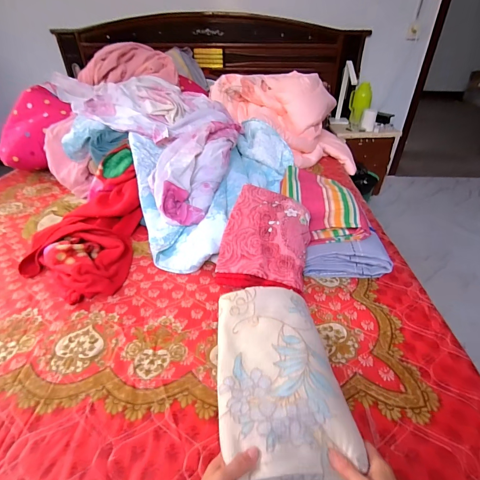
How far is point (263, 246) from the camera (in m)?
0.862
